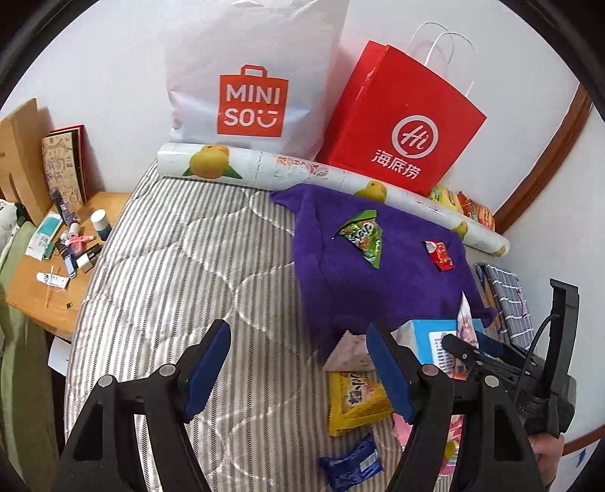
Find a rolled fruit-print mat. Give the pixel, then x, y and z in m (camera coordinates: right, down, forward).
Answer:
(264, 170), at (-0.047, -0.126, 0.299)

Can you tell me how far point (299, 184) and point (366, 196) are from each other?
0.109m

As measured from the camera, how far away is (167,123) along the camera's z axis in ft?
1.169

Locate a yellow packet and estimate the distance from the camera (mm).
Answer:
(355, 401), 183 mm

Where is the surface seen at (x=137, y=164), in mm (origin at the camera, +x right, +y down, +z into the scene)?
(-384, -235, 417)

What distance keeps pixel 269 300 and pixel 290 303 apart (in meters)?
0.024

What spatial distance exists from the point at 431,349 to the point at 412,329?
3.1cm

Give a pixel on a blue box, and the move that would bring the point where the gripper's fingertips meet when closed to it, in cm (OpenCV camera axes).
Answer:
(431, 337), offset (14.1, 4.4, 7.9)

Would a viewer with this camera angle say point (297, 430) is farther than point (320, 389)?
No

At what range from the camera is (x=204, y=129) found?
26.4 cm

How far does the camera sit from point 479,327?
244 millimetres

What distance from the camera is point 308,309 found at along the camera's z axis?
0.214m

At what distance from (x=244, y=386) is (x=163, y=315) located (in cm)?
10.6

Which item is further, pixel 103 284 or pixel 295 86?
pixel 295 86

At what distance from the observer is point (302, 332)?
239 mm

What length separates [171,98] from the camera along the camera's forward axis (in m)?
0.227

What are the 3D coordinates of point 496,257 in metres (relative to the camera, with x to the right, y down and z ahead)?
(0.616, -0.018, 0.527)

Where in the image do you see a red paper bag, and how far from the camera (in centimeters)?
(401, 125), 29.1 centimeters

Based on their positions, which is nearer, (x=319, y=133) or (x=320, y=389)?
(x=320, y=389)

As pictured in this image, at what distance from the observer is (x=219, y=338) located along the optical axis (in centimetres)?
9.7

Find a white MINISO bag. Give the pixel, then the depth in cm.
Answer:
(249, 83), 22.1 cm

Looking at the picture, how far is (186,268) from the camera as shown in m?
0.236

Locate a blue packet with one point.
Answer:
[351,466]
